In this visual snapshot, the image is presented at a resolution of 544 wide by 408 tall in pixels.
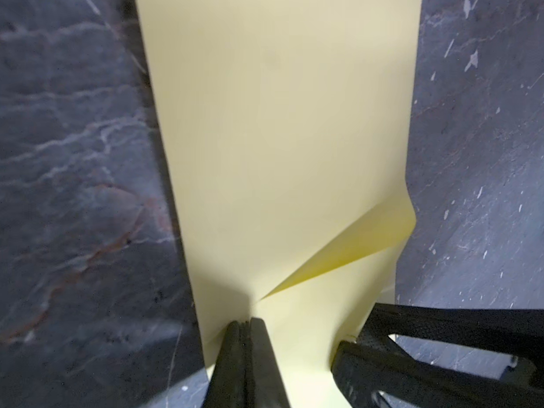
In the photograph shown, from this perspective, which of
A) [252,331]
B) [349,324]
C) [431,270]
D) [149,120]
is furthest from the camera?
[431,270]

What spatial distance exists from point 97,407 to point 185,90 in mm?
80

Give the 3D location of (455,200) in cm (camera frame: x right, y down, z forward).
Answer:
(9.7, -0.3, 16.8)

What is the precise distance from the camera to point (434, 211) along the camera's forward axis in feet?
0.52

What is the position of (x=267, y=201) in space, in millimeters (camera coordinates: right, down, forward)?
(-2, -1, 88)

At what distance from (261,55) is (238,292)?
0.212ft

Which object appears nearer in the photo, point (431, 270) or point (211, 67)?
point (211, 67)

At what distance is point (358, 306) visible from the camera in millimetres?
135

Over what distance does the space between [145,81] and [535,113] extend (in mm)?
243

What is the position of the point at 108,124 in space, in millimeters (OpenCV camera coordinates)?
(-34, -16, 57)

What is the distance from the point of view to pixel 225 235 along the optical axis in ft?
0.28

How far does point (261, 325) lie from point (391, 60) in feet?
0.30

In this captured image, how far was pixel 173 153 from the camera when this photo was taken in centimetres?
6.7

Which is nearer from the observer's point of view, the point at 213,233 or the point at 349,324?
the point at 213,233

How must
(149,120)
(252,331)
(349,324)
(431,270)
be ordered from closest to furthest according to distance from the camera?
(149,120) < (252,331) < (349,324) < (431,270)

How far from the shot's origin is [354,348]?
0.12 meters

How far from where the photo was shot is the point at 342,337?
0.440 feet

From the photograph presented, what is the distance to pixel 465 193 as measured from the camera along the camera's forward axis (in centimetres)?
17.3

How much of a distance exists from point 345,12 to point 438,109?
0.233 feet

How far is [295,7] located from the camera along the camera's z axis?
0.232ft

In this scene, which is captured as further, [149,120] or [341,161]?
[341,161]

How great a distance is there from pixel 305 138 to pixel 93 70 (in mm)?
58

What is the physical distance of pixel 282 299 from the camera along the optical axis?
0.349 ft
